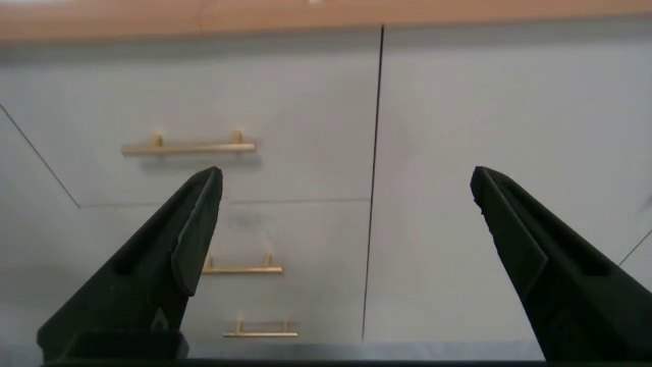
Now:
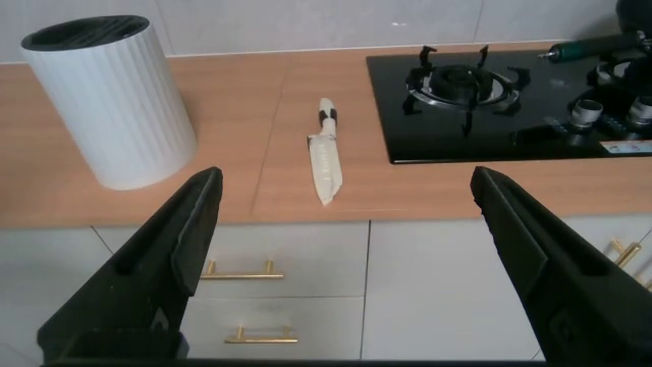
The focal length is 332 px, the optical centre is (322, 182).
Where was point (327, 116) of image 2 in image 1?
out of view
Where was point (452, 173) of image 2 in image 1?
out of view
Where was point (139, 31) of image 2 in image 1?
out of view
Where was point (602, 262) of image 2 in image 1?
on the gripper
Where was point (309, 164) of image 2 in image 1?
out of view
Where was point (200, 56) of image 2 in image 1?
out of view
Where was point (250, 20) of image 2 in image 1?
out of view
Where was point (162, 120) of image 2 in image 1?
out of view
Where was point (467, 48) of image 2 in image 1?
out of view
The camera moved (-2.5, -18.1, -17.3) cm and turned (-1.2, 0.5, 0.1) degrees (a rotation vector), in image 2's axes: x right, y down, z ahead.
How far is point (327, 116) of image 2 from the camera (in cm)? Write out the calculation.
In image 1: out of view, so can't triangulate
Estimated depth ≈ 56.0 cm
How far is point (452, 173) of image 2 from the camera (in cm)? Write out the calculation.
In image 1: out of view, so can't triangulate
Estimated depth ≈ 46.3 cm
